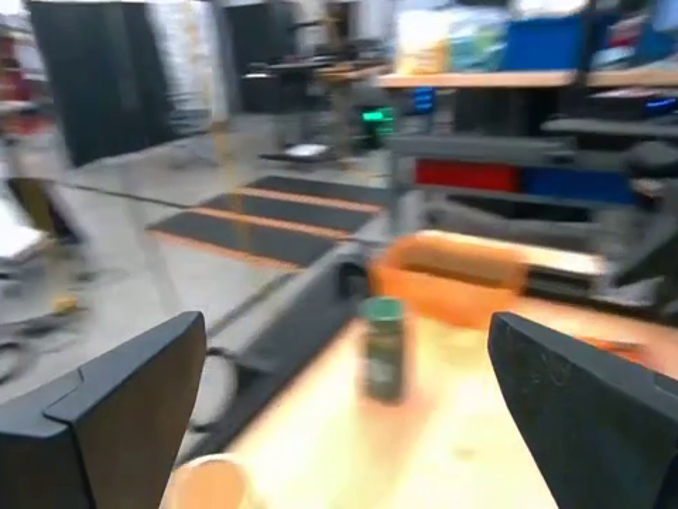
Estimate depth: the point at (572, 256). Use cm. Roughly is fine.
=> approximately 77 centimetres
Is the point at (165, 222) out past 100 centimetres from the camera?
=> yes
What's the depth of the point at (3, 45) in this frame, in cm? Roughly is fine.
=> approximately 237 centimetres
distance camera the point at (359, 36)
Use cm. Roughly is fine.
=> approximately 489 centimetres
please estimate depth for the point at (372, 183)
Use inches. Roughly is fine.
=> approximately 159 inches
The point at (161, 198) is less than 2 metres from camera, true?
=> no
